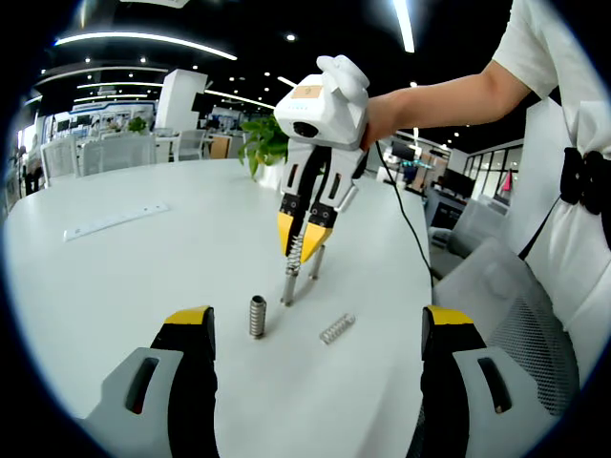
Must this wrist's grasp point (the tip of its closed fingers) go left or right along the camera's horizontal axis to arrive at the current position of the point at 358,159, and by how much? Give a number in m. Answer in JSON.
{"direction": "right", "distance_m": 0.038}

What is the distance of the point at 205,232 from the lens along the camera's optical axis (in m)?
0.348

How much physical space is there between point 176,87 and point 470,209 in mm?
6359

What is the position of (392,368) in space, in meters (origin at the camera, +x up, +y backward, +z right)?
(-0.165, -0.173, 0.089)

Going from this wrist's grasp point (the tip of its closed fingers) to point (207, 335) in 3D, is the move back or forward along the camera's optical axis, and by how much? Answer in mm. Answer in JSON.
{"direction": "back", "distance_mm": 42}

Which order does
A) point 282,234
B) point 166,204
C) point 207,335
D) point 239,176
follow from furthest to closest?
point 239,176
point 166,204
point 282,234
point 207,335

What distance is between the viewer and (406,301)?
29.2 cm

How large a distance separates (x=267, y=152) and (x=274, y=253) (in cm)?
41.7

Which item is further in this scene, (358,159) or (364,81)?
(358,159)

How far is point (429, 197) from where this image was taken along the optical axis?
286.0 cm

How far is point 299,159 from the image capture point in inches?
8.08

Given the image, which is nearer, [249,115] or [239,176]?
[239,176]

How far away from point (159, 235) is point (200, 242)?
0.295ft

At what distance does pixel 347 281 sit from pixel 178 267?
266 millimetres

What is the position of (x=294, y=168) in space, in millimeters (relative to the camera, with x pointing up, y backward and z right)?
(58, -209, -21)

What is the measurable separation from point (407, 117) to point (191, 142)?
10.546 feet

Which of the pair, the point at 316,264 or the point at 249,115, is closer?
the point at 316,264

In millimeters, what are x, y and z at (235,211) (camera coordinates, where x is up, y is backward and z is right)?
(29, -469, -193)

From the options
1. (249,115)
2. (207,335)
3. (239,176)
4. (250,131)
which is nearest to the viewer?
(207,335)

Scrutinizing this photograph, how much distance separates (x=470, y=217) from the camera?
1261 millimetres

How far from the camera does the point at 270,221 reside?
1.511 feet

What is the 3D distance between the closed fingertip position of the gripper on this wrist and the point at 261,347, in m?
0.109

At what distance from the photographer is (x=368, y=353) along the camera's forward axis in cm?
19.3

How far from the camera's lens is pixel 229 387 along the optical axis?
0.123 m

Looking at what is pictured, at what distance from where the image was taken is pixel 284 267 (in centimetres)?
31.7

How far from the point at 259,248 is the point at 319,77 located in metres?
0.289

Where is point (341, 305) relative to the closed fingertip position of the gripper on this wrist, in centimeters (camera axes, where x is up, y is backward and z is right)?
(-5.6, -14.7, 3.4)
